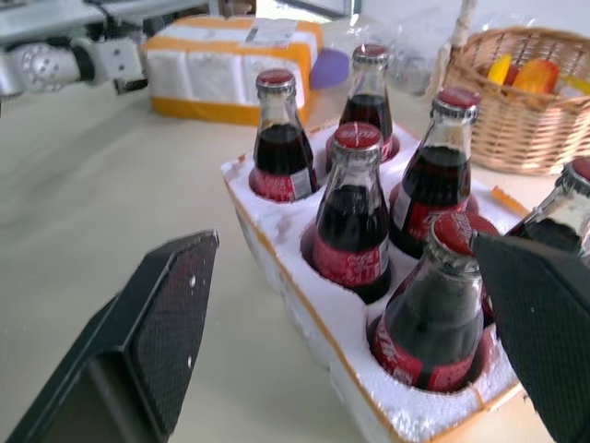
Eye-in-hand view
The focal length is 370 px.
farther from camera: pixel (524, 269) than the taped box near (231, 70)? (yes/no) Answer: no
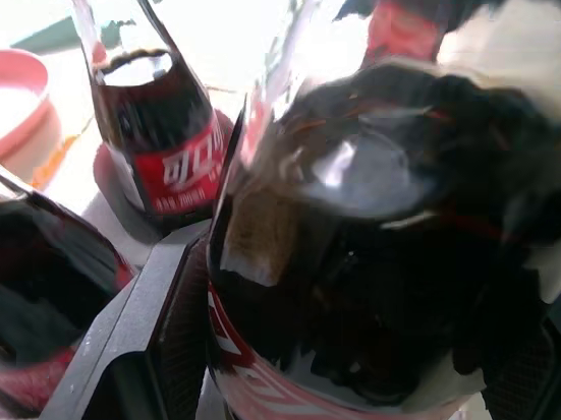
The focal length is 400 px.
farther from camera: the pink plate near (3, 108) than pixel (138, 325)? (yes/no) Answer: yes
